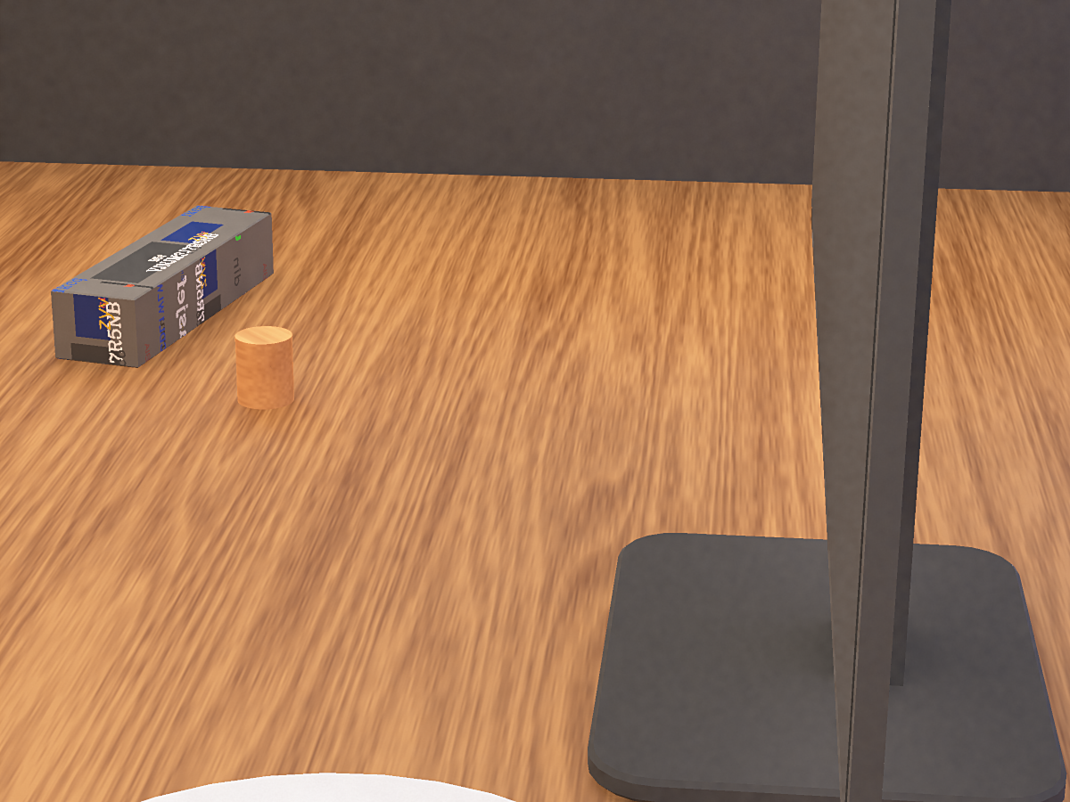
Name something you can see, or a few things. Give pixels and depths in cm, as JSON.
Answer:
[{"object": "box", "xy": [161, 286], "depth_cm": 124.4}, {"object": "monitor", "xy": [758, 607], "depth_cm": 93.1}]

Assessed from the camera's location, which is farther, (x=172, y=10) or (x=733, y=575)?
(x=172, y=10)

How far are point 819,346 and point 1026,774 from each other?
7.92 inches

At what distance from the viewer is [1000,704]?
0.85m

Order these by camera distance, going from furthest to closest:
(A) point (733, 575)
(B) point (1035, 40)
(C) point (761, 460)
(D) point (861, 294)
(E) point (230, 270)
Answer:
1. (B) point (1035, 40)
2. (E) point (230, 270)
3. (C) point (761, 460)
4. (A) point (733, 575)
5. (D) point (861, 294)

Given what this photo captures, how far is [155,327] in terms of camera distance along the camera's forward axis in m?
1.24

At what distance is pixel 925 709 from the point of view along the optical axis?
2.786 ft

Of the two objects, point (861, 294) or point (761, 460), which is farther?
point (761, 460)

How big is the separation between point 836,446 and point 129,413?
0.54 m

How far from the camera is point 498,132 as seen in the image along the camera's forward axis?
1.60 metres

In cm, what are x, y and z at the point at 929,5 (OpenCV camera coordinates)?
(8.6, -8.6, 49.9)

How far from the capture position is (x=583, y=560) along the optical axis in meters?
1.00

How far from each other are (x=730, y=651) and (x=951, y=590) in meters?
0.11

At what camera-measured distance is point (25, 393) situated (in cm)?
119.0

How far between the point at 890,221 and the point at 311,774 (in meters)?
0.34

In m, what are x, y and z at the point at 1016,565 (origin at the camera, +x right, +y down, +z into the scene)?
(0.210, 0.072, 0.996)

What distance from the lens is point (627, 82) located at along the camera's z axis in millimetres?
1583

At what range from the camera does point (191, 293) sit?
128.0 cm
